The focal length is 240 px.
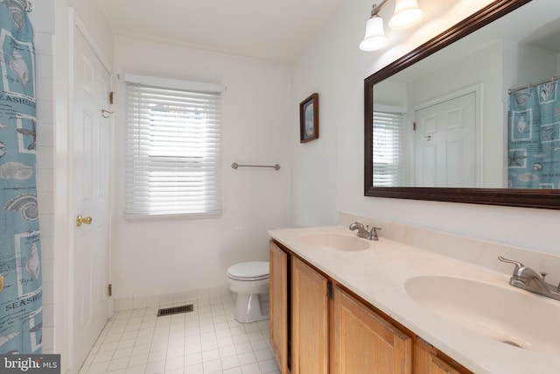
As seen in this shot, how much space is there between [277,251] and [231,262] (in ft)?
4.01

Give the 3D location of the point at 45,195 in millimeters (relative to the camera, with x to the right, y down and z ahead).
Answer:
(-1105, 41, 1140)

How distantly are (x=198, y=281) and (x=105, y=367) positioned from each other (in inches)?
37.3

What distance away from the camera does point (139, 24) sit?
2.01m

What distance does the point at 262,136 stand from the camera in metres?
2.58

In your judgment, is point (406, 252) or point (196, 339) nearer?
point (406, 252)

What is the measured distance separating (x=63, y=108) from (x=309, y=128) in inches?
67.1

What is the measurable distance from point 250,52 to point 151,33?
885mm

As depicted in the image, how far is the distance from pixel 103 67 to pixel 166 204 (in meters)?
1.20

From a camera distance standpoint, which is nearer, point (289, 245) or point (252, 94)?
point (289, 245)

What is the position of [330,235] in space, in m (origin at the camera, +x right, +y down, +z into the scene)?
(0.33, 0.31, 1.57)

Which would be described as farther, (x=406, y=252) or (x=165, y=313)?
(x=165, y=313)

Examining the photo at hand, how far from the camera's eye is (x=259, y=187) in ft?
8.49

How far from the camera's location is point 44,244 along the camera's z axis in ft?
3.71

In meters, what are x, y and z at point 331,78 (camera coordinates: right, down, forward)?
(0.41, -0.87, 1.94)

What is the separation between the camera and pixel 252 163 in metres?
2.55

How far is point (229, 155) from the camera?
247 cm

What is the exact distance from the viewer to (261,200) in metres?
2.59

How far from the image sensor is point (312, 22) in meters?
2.00

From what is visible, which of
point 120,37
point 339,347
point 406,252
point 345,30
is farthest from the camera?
point 120,37

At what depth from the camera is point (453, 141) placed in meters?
1.04

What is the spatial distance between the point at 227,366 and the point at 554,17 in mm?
2177

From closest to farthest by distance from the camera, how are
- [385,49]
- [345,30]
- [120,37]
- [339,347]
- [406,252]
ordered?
[339,347]
[406,252]
[385,49]
[345,30]
[120,37]
